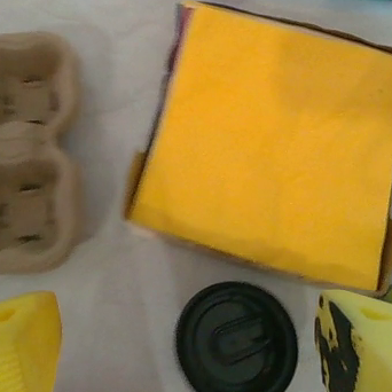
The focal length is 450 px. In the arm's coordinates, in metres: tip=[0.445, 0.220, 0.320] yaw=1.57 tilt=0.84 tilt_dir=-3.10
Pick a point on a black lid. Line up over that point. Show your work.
Black lid: at (236, 346)
Where the gripper would land: (200, 320)
Gap right in the image ≈ 0.027 m
Gap up in the image ≈ -0.019 m
Image right, in the arm's axes = (cos(yaw), sin(yaw)) = (cos(1.57), sin(1.57)) = (0.001, 1.000)
Image up, in the arm's axes = (-sin(yaw), cos(yaw)) = (-1.000, 0.001)
Move = gap right * image right + gap up * image up = 0.027 * (0.001, 1.000) + (-0.019) * (-1.000, 0.001) = (0.019, 0.027) m
New position = tip + move = (0.445, 0.220) + (0.019, 0.027) = (0.464, 0.247) m
Length of the move = sqrt(0.019^2 + 0.027^2) = 0.033 m
Lined up to begin with (within 0.02 m)? 0.033 >= 0.02, so no
